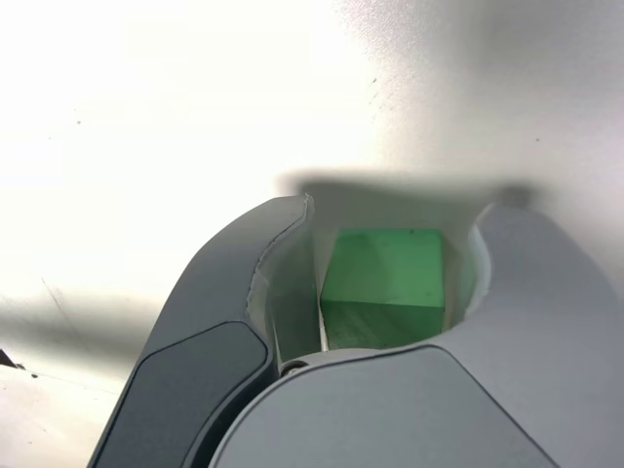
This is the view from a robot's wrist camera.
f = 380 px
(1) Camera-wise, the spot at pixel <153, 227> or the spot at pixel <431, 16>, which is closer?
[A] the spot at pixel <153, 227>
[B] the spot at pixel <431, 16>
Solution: B
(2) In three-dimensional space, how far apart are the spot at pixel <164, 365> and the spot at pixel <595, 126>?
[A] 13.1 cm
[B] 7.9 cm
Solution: A
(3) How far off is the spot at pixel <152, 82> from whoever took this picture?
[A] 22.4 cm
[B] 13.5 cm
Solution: B
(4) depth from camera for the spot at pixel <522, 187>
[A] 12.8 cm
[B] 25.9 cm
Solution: A
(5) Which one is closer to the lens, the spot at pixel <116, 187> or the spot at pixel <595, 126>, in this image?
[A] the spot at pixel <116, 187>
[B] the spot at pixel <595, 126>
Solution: B
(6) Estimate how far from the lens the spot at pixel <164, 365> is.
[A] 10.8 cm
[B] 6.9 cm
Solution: B
